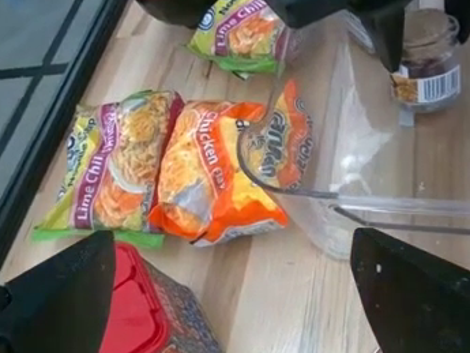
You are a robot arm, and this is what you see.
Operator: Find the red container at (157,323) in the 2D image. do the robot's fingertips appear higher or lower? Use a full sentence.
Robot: In the 2D image, the robot's fingertips appear higher than the red container at (157,323).
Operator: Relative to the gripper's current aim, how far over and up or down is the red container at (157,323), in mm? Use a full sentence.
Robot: Aiming the tool tip at the red container at (157,323) without moving forward requires 31 mm to the left and 87 mm down.
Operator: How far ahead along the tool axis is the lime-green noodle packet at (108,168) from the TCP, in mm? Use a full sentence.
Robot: Along the gripper's pointing direction, the lime-green noodle packet at (108,168) lies ahead of the fingertips by 224 mm.
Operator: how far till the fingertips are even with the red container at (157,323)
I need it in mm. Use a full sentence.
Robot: For the fingertips to be even with the red container at (157,323), the arm must advance 79 mm.
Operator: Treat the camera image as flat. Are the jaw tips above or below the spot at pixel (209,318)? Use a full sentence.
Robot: In the camera image, the jaw tips are above the spot at pixel (209,318).
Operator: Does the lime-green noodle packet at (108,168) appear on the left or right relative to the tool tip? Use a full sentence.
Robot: Aligning the TCP with the lime-green noodle packet at (108,168) requires a shift to the left.
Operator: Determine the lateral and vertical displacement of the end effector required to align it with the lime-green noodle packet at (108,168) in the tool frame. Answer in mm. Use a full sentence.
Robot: The alignment correction needed for the lime-green noodle packet at (108,168) in the gripper frame is 82 mm to the left and 58 mm down.
